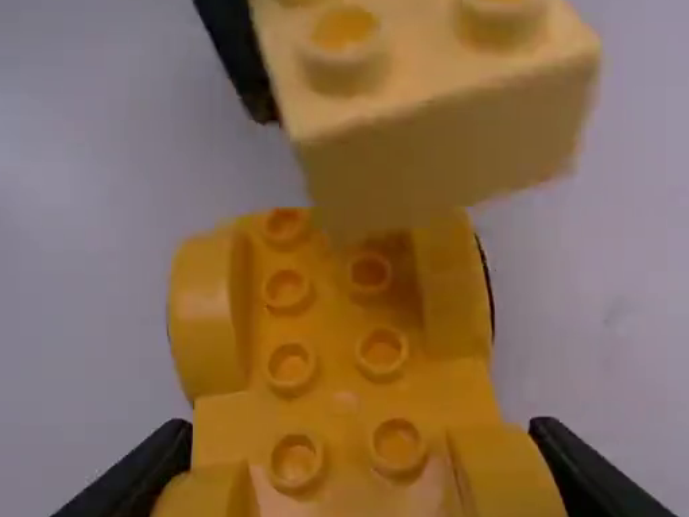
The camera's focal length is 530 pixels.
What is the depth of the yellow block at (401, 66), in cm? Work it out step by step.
Physical size ≈ 3.1 cm
Edge pixels: (278, 102), (577, 16)
Size in pixels = √((577 − 278)² + (102 − 16)²) = 311 px
Depth = focal length × physical size / size in pixels = 530 × 3.1 / 311 = 5.3 cm
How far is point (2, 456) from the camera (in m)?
0.112
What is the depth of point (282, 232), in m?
0.093
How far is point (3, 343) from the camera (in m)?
0.128
